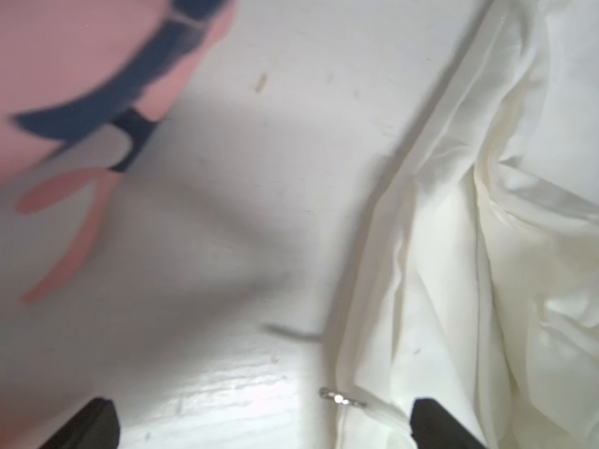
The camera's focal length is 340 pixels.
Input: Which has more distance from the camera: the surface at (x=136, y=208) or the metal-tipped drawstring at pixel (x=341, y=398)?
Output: the metal-tipped drawstring at pixel (x=341, y=398)
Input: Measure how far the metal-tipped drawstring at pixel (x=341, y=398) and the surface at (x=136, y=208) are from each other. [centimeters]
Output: 10.1 cm
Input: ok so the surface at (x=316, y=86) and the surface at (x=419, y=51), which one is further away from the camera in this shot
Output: the surface at (x=419, y=51)
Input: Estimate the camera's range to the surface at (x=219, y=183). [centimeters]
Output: 11.4 cm
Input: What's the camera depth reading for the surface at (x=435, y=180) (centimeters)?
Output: 15.0 cm
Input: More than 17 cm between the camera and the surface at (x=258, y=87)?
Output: no
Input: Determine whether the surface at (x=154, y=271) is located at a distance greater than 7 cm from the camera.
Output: yes
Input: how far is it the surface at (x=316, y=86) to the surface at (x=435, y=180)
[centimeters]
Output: 6.3 cm
